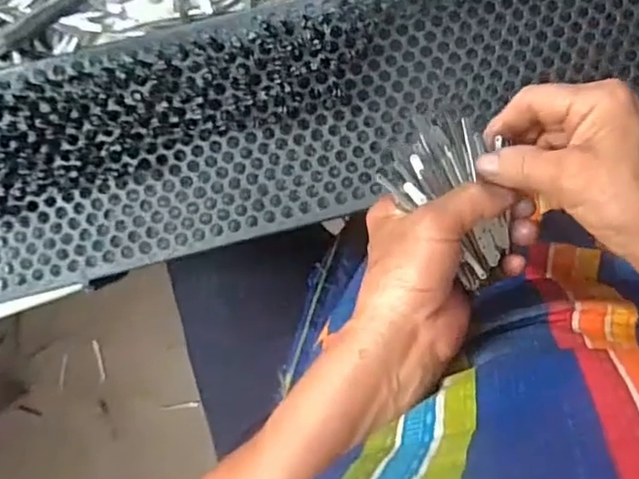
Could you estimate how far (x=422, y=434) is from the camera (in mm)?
266

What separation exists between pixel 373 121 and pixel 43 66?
0.695ft

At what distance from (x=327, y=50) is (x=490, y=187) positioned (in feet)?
0.48

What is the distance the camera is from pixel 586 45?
0.36 meters

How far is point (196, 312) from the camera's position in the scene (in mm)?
533

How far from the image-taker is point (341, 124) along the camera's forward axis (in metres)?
0.39

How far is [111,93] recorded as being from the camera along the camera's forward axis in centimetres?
40.3

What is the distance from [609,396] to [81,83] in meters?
0.36

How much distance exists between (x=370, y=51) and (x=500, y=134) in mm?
111

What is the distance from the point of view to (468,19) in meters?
0.37

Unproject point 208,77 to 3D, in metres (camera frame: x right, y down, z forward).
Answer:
(-0.070, -0.105, 0.395)

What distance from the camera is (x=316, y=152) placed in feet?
1.29

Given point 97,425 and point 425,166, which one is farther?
point 97,425

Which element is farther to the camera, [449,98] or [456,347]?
[449,98]

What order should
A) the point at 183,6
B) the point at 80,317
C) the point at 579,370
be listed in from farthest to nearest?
the point at 80,317 → the point at 183,6 → the point at 579,370

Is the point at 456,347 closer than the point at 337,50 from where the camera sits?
Yes

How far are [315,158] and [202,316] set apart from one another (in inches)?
7.90

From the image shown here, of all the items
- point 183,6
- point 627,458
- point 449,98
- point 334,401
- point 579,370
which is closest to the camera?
point 627,458

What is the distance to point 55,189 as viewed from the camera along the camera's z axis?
1.375 feet

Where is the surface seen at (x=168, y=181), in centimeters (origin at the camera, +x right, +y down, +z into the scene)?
(-9.5, -3.9, 40.9)

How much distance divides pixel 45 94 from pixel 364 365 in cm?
26.9

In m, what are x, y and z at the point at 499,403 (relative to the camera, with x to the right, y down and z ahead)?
(0.080, 0.072, 0.262)

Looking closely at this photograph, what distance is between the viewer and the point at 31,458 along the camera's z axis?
111.8cm
